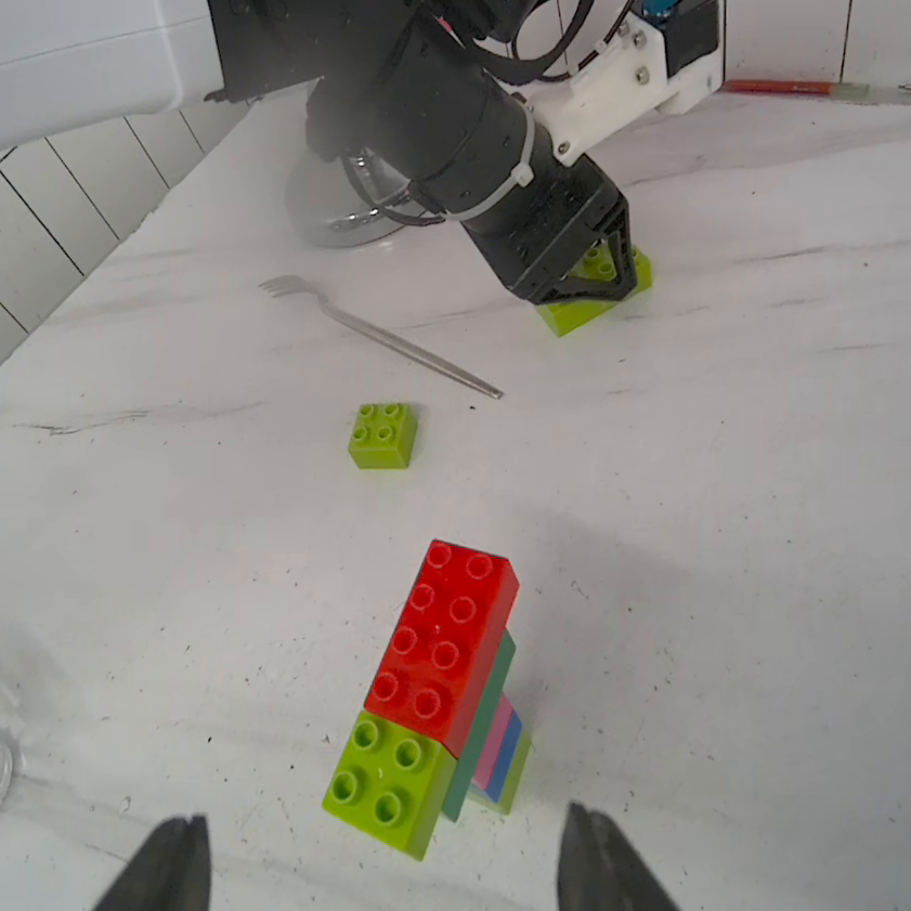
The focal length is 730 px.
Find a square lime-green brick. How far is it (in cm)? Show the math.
Location: (390, 784)
Endpoints: (338, 765), (442, 806)
Size in pixels = √((442 − 338)² + (806 − 765)²) = 112 px
True size ≈ 3.5 cm
Distance = focal length × true size / size in pixels = 730 × 3.5 / 112 = 22.8 cm
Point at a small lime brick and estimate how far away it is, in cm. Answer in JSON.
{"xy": [563, 315], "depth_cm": 43.2}
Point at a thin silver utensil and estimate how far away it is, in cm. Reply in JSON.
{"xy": [289, 284], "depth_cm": 56.7}
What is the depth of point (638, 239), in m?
0.460
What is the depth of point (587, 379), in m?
0.413
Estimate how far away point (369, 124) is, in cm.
30.5
